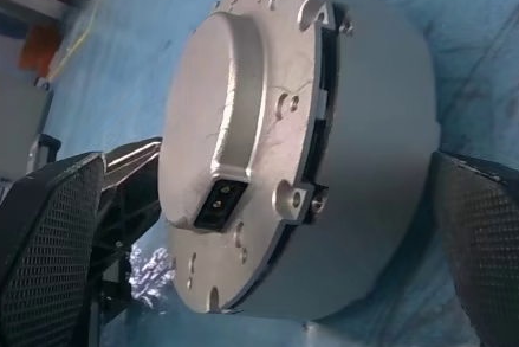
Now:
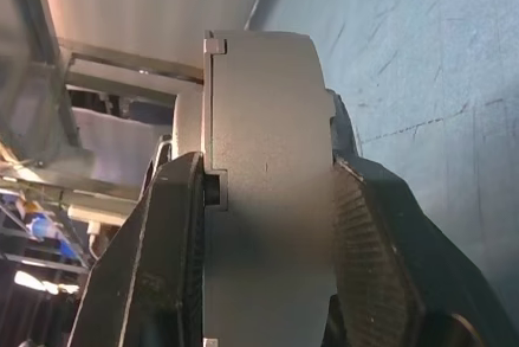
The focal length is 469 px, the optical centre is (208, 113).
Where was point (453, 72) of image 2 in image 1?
hidden
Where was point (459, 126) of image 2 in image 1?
hidden
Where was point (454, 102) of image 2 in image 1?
hidden
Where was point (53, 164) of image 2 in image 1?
out of view
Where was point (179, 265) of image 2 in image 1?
on the gripper
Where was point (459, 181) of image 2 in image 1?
hidden
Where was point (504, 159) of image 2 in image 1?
hidden
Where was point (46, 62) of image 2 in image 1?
out of view
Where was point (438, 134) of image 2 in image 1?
hidden
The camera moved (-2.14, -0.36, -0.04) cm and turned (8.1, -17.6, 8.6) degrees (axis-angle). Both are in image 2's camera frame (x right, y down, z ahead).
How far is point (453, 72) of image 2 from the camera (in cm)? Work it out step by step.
Same point in image 1: hidden, so can't triangulate
Depth: about 21.0 cm
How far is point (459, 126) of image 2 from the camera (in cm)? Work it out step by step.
Same point in image 1: hidden, so can't triangulate
Depth: about 19.7 cm
